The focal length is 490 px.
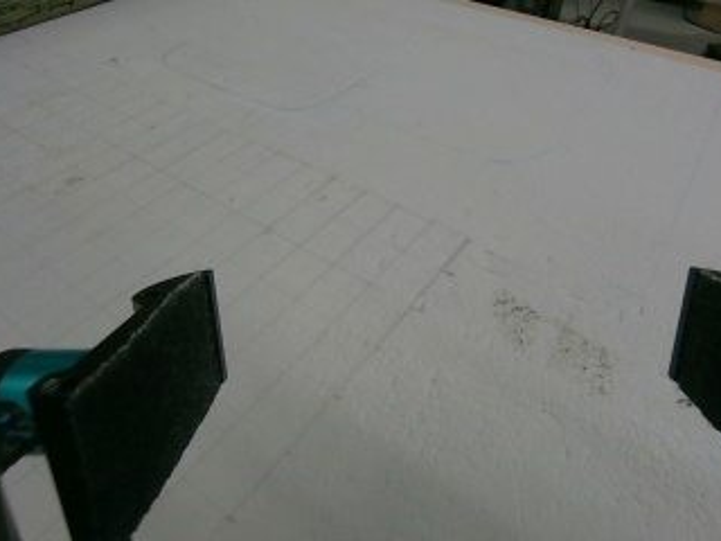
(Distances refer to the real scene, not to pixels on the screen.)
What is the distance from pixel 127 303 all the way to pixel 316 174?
0.108 metres

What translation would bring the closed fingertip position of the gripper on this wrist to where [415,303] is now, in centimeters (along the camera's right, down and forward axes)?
(0.6, 0.7, 8.2)

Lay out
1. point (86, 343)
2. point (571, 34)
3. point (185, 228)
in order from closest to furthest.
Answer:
point (86, 343) → point (185, 228) → point (571, 34)

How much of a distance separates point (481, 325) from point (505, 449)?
0.160 ft

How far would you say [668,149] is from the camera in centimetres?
26.4

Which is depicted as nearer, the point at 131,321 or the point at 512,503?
the point at 131,321

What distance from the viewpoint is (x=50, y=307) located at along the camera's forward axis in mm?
198

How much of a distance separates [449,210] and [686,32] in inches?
96.24

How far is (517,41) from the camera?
1.205 feet

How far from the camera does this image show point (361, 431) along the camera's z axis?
158mm

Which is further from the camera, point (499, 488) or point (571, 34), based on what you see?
point (571, 34)

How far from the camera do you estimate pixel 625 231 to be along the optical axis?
0.219m

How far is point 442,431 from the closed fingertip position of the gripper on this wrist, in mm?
65

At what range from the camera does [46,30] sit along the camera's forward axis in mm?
392

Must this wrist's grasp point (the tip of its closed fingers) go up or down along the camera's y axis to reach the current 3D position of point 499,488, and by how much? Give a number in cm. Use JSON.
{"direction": "down", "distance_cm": 5.9}

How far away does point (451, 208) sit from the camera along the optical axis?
23.3 centimetres

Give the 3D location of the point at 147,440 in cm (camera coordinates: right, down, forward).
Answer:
(-3.0, 2.4, 7.2)

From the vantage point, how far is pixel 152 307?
3.01 inches

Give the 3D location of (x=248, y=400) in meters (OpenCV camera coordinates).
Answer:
(-0.037, 0.043, 0.167)

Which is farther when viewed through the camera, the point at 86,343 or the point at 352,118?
the point at 352,118

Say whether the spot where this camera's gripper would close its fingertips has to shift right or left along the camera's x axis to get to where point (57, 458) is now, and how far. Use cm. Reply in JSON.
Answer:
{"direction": "left", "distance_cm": 5.1}

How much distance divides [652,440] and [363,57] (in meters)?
0.303

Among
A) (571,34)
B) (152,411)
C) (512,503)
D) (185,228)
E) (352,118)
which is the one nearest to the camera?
(152,411)

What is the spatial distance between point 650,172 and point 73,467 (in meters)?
0.278

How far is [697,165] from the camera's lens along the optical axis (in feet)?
0.831

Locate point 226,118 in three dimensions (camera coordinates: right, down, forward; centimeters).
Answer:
(-7.9, -9.0, 29.5)

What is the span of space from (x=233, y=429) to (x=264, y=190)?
0.125 m
